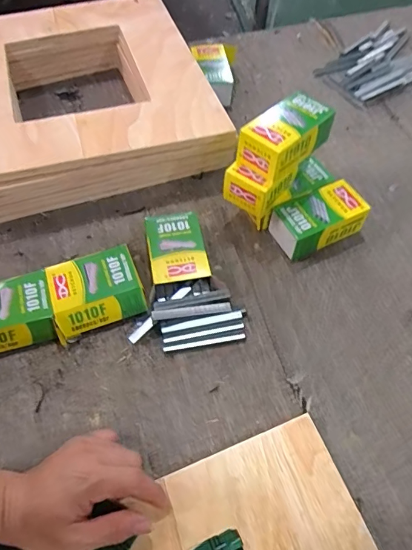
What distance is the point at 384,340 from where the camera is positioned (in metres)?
0.543

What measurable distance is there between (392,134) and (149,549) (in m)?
0.711

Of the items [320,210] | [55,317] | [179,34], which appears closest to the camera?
[55,317]

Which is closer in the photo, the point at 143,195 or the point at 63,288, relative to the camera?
the point at 63,288

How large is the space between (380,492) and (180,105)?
55.6 cm

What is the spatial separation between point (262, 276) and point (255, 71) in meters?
0.485

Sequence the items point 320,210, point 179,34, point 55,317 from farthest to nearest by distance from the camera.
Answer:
point 179,34
point 320,210
point 55,317

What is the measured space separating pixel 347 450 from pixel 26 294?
1.352ft

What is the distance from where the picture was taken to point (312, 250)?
0.605 metres

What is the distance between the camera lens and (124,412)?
486mm

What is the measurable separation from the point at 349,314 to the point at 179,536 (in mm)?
321

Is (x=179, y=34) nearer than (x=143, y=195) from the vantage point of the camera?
No

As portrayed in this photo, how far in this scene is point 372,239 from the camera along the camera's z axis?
624 millimetres

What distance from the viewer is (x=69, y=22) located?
2.433 feet

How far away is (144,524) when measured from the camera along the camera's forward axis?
0.393 metres

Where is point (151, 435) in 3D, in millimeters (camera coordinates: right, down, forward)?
(-61, 174, 475)

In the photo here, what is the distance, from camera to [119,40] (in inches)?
30.56

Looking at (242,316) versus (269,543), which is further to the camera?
(242,316)

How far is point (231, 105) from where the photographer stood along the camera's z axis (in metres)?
0.780

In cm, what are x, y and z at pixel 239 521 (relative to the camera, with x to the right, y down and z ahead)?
(3.0, 23.2, 42.0)

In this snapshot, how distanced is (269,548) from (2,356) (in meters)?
0.357

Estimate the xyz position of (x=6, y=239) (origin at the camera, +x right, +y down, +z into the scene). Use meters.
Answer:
(-0.293, -0.053, 0.613)

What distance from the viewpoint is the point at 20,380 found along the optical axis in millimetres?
504
